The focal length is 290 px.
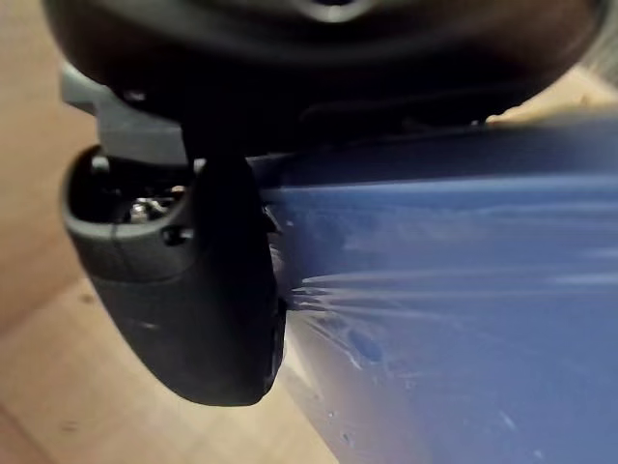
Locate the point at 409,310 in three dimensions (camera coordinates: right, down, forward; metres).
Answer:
(0.025, 0.020, 0.077)

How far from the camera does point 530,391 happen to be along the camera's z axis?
3.05 inches

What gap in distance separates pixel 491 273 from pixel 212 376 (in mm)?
67

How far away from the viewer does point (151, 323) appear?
0.199ft

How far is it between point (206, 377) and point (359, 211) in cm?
5.4

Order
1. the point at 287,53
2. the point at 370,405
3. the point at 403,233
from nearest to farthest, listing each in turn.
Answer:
the point at 287,53 < the point at 403,233 < the point at 370,405

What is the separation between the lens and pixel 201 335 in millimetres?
63

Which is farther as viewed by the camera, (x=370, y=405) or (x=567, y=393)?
(x=370, y=405)

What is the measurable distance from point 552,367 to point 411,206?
5.2 cm

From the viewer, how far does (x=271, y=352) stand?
0.267ft

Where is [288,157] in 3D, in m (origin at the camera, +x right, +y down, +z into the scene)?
(-0.007, -0.020, 0.075)

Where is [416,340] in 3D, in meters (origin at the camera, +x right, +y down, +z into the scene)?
(0.029, 0.030, 0.082)

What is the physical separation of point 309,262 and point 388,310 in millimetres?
26

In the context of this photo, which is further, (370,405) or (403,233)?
(370,405)

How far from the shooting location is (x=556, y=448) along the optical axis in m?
0.086

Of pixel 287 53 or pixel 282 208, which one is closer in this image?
pixel 287 53

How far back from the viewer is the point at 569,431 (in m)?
0.078

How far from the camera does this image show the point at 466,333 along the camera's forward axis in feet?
0.240

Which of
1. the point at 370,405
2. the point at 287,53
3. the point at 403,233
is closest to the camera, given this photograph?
the point at 287,53

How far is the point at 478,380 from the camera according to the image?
0.085 metres

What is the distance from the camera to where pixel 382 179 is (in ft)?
0.202
